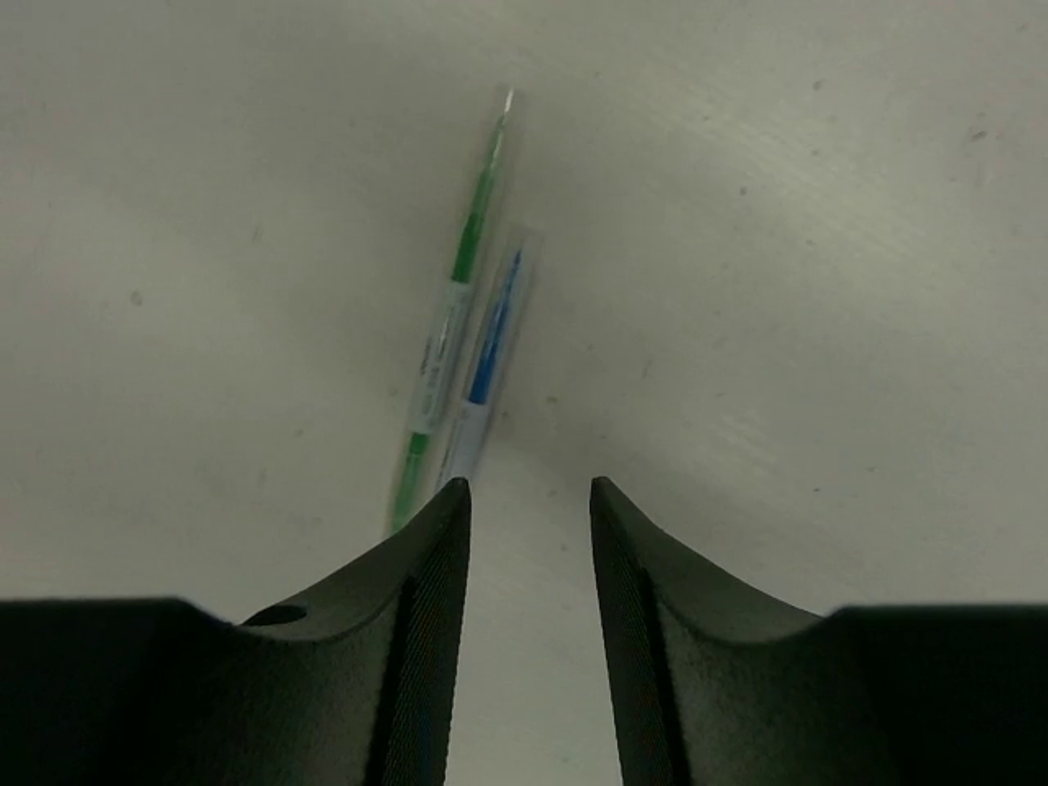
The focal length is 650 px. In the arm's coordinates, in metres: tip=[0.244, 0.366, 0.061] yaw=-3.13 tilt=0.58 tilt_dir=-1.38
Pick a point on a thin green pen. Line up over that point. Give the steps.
Thin green pen: pixel (442, 352)
Where the gripper would land: (551, 413)
Error right in the picture ≈ -0.033 m
Error up in the picture ≈ 0.018 m
Picture right, in the arm's axes = (cos(yaw), sin(yaw)) = (cos(-3.13), sin(-3.13)) = (-1.000, -0.012)
Picture up, in the arm's axes = (-sin(yaw), cos(yaw)) = (0.012, -1.000)
Move = error right × picture right + error up × picture up = -0.033 × (-1.000, -0.012) + 0.018 × (0.012, -1.000) = (0.033, -0.018) m
New position = tip + move = (0.244, 0.366) + (0.033, -0.018) = (0.277, 0.348) m
Distance to move = √(0.033² + (-0.018)²) = 0.038 m
Lined up to begin with (within 0.02 m)? 0.038 ≥ 0.02, so no
